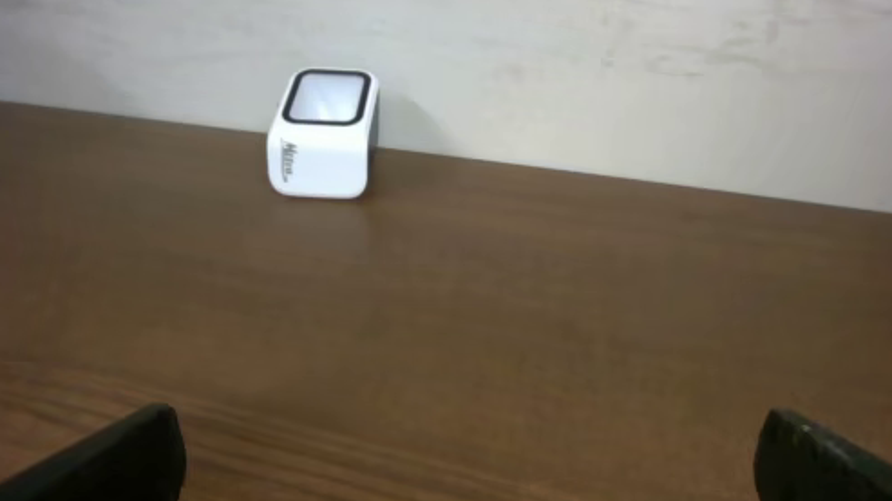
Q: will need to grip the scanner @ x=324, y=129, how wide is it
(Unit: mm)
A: My estimate is 95 millimeters.
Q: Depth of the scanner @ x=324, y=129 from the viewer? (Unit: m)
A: 0.525 meters, roughly.
